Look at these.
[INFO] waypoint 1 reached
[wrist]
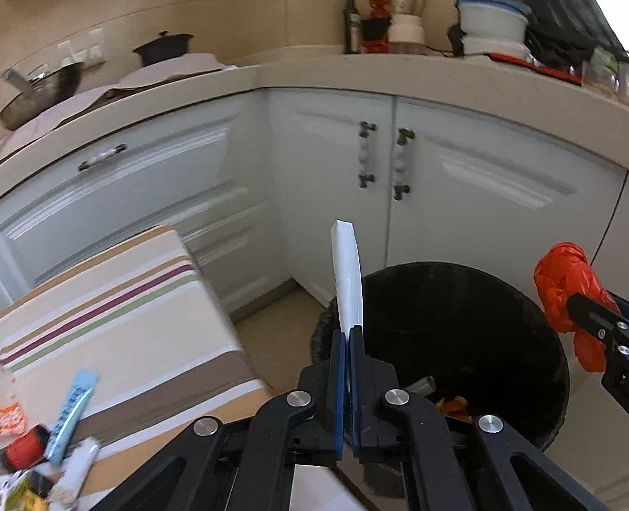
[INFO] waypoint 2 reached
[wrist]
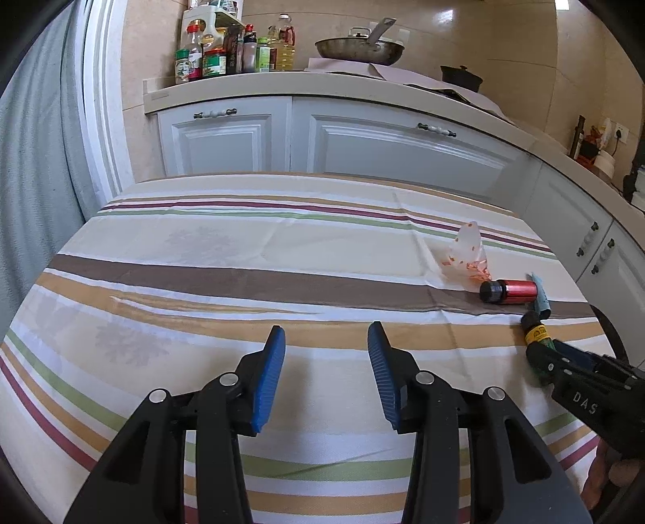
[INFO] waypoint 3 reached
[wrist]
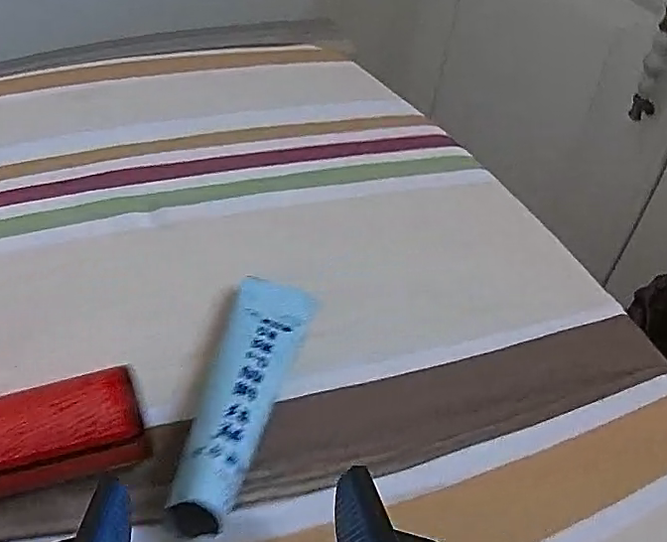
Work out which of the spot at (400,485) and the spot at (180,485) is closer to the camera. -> The spot at (180,485) sits closer.
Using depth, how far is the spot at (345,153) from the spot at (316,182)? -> Best guess: 1.2 in.
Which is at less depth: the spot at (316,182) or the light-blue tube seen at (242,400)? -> Should be the light-blue tube seen at (242,400).
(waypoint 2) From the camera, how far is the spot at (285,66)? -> About 25.8 in.
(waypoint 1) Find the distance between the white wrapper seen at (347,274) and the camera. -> I'd say 5.4 in.
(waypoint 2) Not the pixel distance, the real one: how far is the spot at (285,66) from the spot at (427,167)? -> Just about 24.4 in.
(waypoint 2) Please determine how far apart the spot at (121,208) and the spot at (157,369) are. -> Roughly 11.9 in.
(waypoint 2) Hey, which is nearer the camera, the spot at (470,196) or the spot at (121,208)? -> The spot at (121,208).
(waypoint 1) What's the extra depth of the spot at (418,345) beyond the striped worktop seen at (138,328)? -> That's about 6.8 in.
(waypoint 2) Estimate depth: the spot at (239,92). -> About 18.4 in from the camera.
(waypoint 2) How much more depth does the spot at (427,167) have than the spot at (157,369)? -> Looks like 20.5 in.
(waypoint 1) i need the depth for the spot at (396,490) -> 6.8 in.
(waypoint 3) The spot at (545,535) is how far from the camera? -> 5.6 in or so.
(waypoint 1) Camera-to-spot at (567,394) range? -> Close to 7.3 in.
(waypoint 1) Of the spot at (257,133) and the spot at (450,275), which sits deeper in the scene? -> The spot at (257,133), it's more distant.
